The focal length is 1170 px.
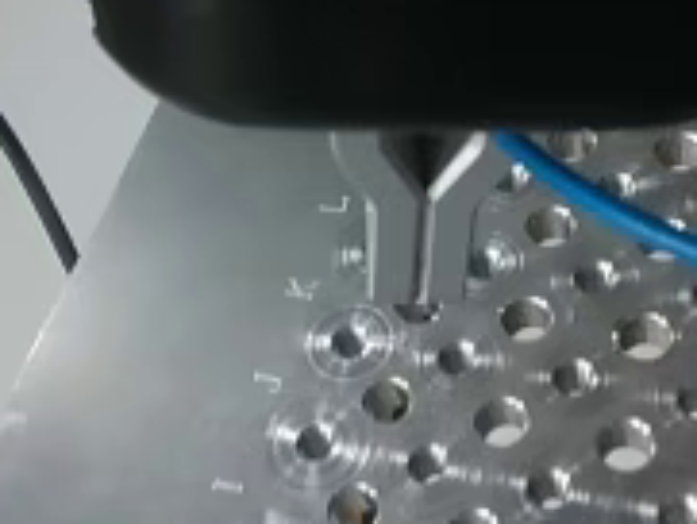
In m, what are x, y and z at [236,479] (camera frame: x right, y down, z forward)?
(-0.019, 0.037, 0.201)

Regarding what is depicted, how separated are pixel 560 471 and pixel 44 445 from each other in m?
0.093

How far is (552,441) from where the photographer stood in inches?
7.58

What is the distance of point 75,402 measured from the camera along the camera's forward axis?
8.57 inches

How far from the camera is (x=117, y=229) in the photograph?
24.0 centimetres

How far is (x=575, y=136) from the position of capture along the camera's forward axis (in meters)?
0.226

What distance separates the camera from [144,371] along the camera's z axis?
0.714ft

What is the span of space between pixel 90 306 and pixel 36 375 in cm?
1.7

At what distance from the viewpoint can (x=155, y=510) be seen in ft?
0.660

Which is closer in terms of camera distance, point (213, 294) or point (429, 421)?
point (429, 421)

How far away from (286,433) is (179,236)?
0.052 meters

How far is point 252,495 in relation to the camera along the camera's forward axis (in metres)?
0.199

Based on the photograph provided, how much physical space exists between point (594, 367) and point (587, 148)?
0.048 metres

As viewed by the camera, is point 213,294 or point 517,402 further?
point 213,294

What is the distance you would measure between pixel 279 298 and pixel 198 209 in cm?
3.0

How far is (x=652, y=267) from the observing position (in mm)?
206

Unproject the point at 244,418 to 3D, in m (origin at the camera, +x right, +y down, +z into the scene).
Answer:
(-0.018, 0.028, 0.208)

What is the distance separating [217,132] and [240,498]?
0.275 ft

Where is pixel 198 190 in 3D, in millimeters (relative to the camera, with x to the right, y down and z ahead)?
(-31, -15, 240)

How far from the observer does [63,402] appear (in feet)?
0.716
